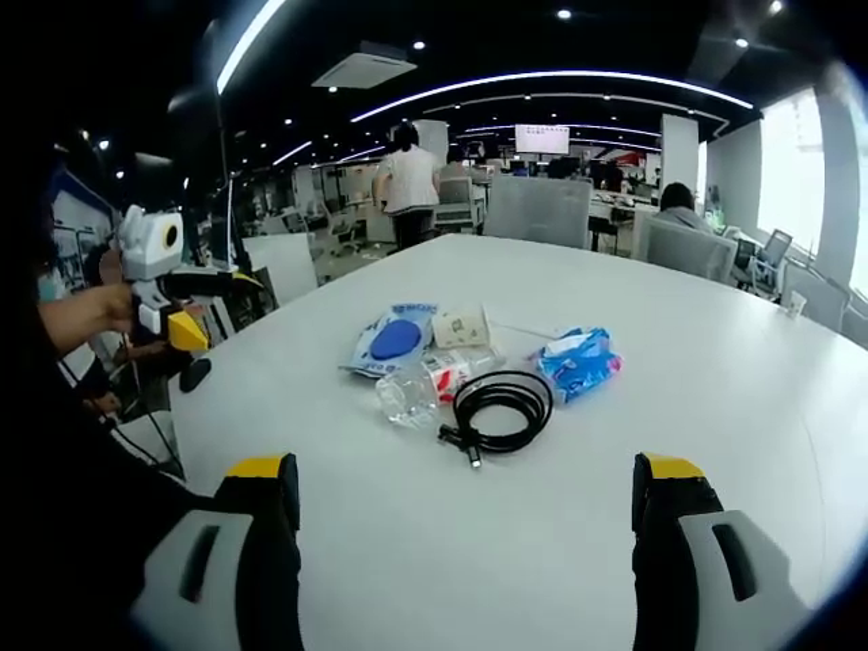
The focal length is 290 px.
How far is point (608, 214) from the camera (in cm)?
271.0
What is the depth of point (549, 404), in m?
0.316
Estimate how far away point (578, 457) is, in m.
0.280
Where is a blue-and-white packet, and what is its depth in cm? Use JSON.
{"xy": [391, 338], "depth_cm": 48.5}
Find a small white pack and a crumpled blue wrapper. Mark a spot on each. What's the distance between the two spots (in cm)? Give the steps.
Small white pack: pixel (461, 326), depth ≈ 44.4 cm
Crumpled blue wrapper: pixel (577, 365), depth ≈ 37.0 cm
Offset across the image ≈ 16.7 cm
Depth offset = 44.4 - 37.0 = 7.4 cm
Distance = √(offset across the image² + depth offset²) = √(16.7² + 7.4²) = 18.3 cm
